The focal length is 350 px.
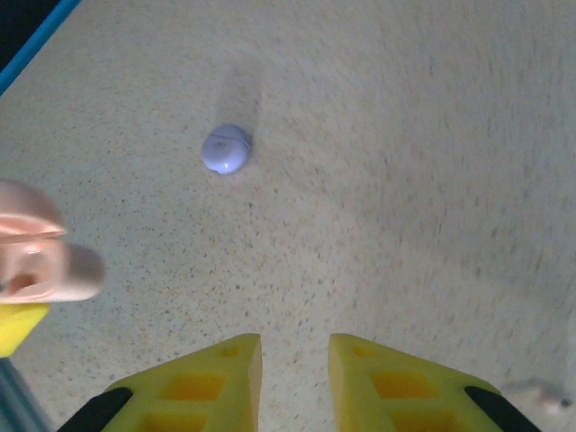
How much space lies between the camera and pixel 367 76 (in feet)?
1.085

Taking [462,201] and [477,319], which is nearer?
[477,319]

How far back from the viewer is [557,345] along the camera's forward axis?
210 millimetres

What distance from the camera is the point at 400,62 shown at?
324mm

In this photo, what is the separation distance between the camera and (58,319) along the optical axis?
0.348 metres

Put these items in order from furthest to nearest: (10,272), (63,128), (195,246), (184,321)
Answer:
(63,128) → (195,246) → (184,321) → (10,272)

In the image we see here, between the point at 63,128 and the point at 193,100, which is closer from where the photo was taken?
the point at 193,100

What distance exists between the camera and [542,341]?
0.698 ft

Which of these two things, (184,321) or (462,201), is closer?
(462,201)

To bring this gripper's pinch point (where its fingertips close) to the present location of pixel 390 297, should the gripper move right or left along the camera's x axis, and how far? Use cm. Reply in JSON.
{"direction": "right", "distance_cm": 7.1}

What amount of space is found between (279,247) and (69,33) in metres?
0.544

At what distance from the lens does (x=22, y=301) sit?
0.120m

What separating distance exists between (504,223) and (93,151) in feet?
1.446

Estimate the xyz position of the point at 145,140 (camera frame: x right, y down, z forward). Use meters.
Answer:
(-0.165, -0.091, 0.403)

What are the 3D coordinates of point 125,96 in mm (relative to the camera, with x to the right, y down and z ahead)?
(-210, -158, 448)

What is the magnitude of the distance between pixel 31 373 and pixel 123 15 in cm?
49.4

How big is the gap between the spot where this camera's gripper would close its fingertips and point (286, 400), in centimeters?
18.3

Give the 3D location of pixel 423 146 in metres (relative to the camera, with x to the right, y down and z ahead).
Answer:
(0.109, -0.060, 0.286)

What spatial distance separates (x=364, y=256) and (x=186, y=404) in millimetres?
224

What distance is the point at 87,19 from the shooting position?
1.840 feet

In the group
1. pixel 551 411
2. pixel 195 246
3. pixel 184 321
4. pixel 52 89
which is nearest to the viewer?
pixel 551 411

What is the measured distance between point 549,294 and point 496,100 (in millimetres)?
155

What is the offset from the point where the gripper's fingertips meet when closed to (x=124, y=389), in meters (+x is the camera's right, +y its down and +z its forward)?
(-0.031, -0.004, -0.030)

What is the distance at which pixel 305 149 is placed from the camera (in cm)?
32.4

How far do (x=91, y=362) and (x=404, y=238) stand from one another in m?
0.294

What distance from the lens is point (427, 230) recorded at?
0.854 feet

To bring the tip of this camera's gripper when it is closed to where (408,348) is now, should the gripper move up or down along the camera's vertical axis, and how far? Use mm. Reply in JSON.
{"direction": "down", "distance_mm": 52}
